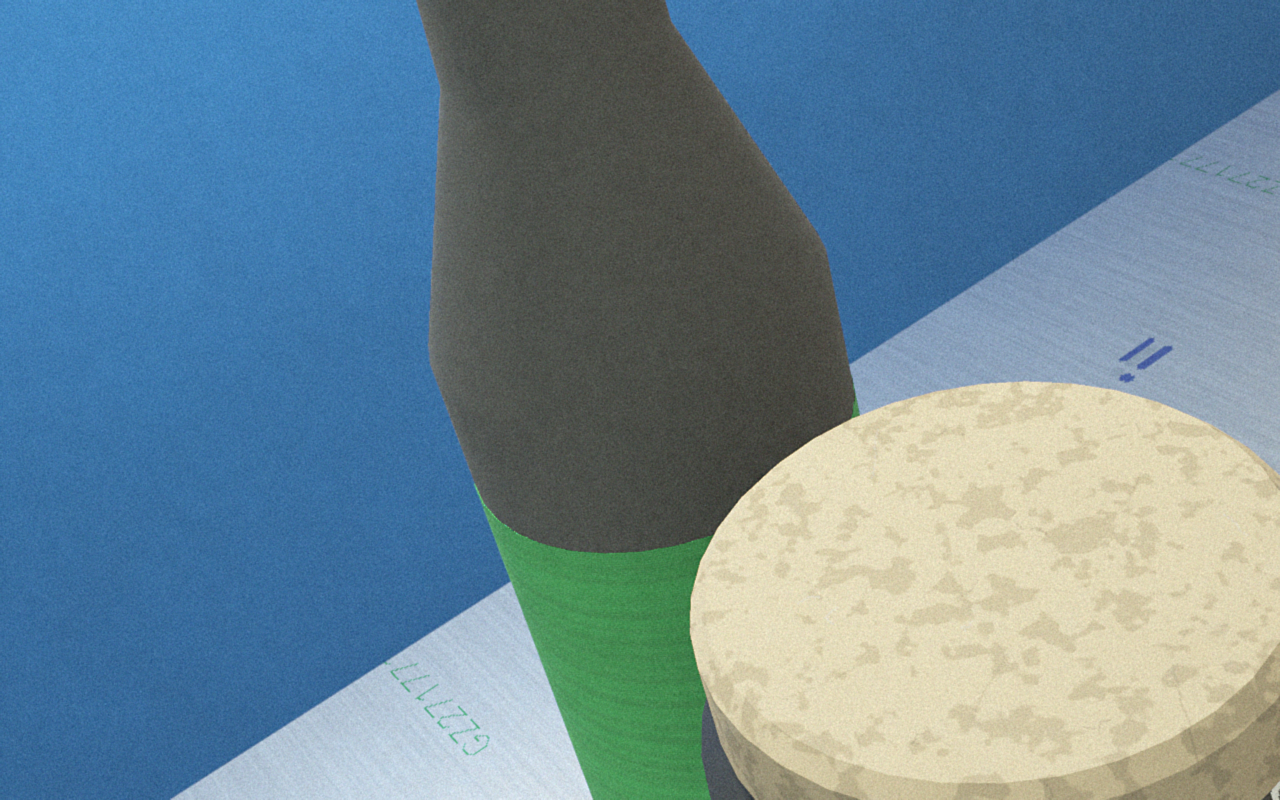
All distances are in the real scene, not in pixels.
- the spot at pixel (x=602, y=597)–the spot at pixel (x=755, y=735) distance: 8.5 cm
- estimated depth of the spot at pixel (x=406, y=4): 50.2 cm
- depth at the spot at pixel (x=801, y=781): 15.6 cm
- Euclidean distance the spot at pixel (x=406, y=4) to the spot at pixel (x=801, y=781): 38.7 cm
